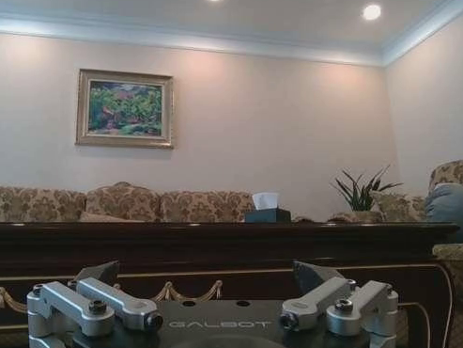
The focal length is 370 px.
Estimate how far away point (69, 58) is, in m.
3.095
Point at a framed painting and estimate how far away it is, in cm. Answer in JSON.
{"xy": [124, 108], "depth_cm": 308.7}
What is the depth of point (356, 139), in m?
3.479
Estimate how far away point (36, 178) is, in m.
2.838
